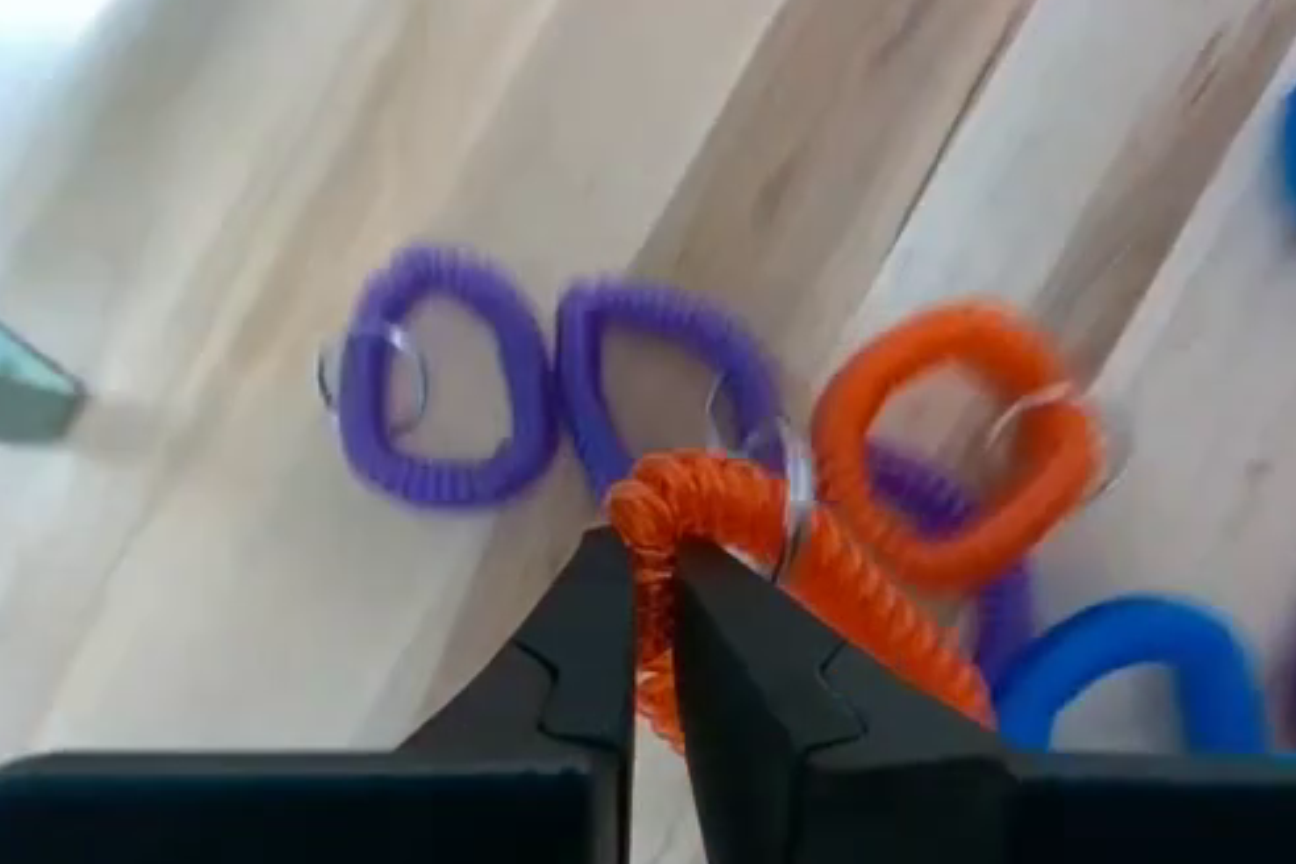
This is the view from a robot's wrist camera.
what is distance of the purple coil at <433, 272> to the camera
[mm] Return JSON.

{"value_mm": 181}

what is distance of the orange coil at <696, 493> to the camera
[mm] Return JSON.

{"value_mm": 102}

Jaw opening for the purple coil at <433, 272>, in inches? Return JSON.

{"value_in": 1.7}

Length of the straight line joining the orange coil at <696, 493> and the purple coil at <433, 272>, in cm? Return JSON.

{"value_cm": 10.0}

